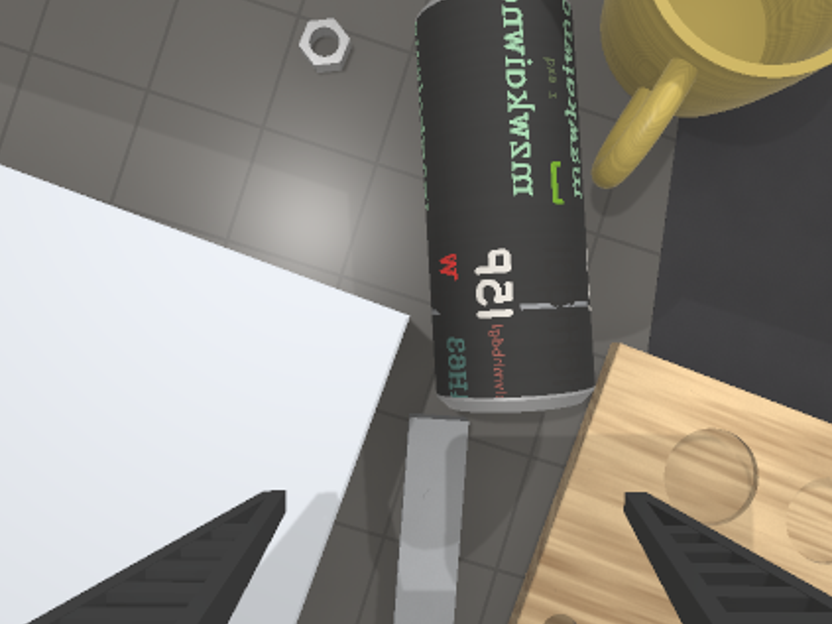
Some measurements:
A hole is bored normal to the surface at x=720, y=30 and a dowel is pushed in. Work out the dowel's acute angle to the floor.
90°
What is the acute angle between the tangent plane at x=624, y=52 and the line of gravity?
6°
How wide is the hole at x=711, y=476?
1.4 inches
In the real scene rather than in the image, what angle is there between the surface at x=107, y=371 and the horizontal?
0°
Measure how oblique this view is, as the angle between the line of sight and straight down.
1°
